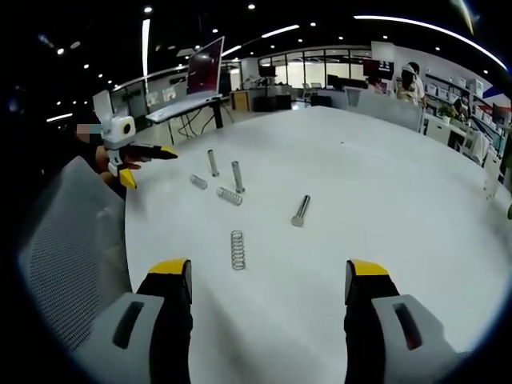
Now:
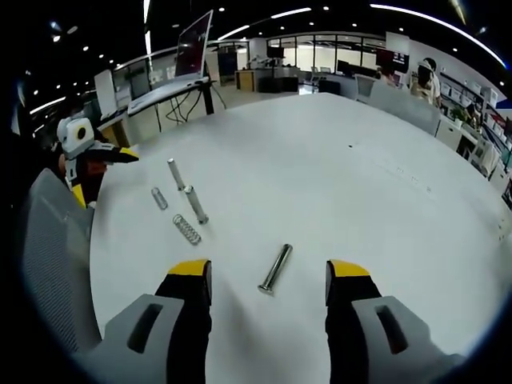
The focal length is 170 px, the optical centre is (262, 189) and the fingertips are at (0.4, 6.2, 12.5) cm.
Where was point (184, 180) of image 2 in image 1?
[217, 168]
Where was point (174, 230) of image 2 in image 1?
[217, 199]
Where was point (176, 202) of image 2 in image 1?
[214, 183]
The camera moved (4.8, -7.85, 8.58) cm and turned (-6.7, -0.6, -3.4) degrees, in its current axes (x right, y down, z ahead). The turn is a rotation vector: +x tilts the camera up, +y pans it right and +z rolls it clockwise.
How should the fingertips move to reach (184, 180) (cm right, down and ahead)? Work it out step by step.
Same point in image 1: (217, 168)
Lens distortion: too large to triangulate
Estimated depth: about 29.3 cm
Right of the camera: about -14.5 cm
Down from the camera: about -1.7 cm
From the fingertips = (right, down, depth) - fingertips = (-14.5, -1.7, 29.3) - (0.4, 6.2, 12.5) = (-14.9, -7.9, 16.8) cm
Between the fingers? no
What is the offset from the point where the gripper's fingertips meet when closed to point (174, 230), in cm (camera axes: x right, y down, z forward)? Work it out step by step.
Same point in image 1: (217, 199)
Lens distortion: too large to triangulate
Estimated depth: about 20.9 cm
Right of the camera: about -12.3 cm
Down from the camera: about 5.7 cm
From the fingertips = (right, down, depth) - fingertips = (-12.3, 5.7, 20.9) - (0.4, 6.2, 12.5) = (-12.7, -0.5, 8.4) cm
Between the fingers? no
